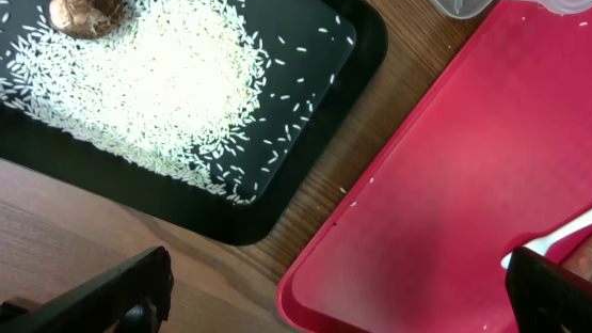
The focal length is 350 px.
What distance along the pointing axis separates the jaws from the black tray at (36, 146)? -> Around 12.4 cm forward.
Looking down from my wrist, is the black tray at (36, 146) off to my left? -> Yes
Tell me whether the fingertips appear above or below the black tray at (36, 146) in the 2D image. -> The fingertips appear below the black tray at (36, 146) in the 2D image.
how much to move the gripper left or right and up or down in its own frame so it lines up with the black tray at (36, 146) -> Shift 19.5 cm left and 2.7 cm down.
